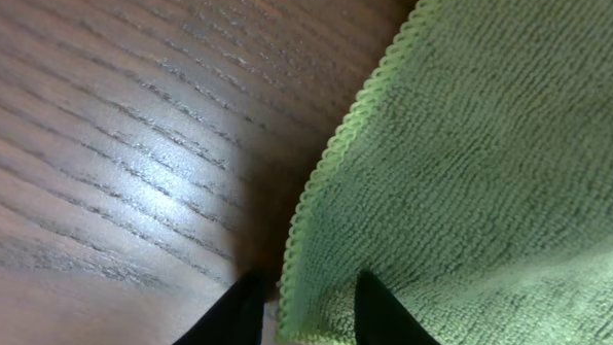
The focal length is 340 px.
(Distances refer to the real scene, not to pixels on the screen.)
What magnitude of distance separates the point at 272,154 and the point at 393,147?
31 millimetres

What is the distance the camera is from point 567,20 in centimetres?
8.0

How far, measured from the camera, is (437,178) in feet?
0.286

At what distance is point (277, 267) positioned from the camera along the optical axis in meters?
0.097

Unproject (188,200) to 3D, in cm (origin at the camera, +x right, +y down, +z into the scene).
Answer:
(-3.2, 0.8, 9.1)

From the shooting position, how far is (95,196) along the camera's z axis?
0.089 metres

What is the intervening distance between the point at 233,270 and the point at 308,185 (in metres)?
0.034

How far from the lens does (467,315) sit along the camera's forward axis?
9.8 cm

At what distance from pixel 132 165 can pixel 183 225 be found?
21 millimetres

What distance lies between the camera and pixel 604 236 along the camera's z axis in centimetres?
9.2

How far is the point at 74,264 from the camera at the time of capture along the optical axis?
3.72 inches

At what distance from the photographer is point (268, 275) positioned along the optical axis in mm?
97

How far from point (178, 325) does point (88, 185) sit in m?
0.049

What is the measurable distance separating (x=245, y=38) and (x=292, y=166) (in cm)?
3.4

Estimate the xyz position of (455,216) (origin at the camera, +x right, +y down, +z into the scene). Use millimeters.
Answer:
(40, 12, 89)

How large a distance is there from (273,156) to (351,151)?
0.067 feet

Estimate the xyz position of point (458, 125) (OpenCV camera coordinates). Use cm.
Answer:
(3.8, -1.2, 8.4)

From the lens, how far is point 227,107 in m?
0.085
